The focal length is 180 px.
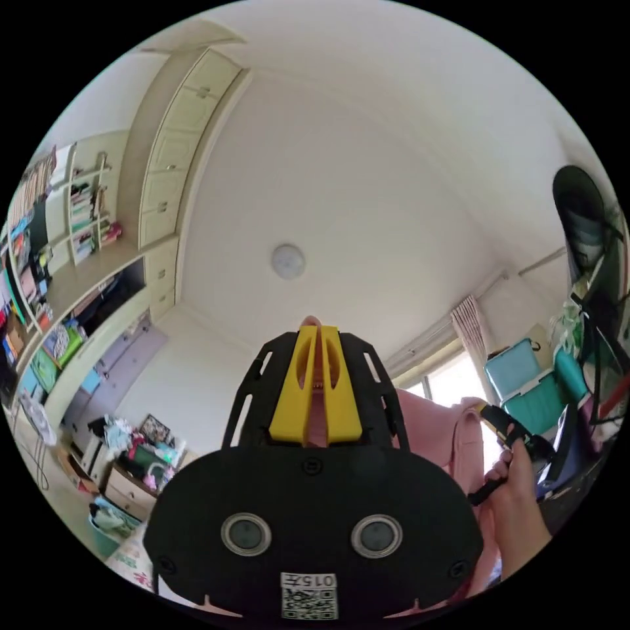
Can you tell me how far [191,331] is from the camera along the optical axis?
2740 mm

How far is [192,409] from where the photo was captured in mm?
2063

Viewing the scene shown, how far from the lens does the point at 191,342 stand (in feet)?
8.625

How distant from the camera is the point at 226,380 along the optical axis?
2615 millimetres

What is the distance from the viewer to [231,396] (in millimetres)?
2461

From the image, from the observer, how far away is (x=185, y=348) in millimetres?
2512

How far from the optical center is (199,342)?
2721 millimetres
